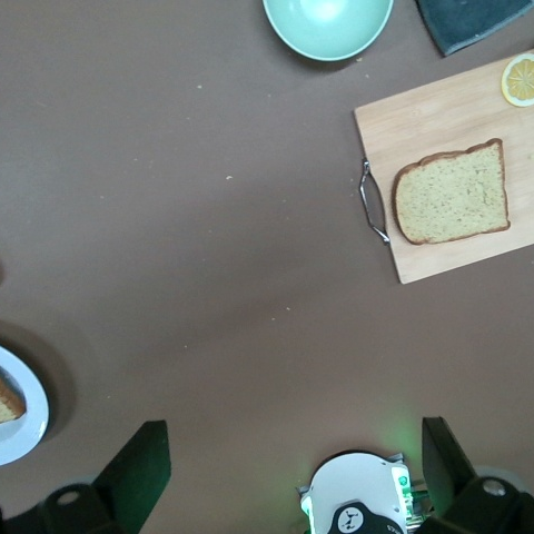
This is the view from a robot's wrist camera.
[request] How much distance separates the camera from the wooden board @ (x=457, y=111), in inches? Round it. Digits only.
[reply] 20
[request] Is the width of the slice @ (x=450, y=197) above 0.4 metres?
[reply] no
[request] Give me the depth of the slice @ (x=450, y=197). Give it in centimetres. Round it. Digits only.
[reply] 54
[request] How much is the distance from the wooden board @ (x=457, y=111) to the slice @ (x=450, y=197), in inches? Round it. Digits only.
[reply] 4
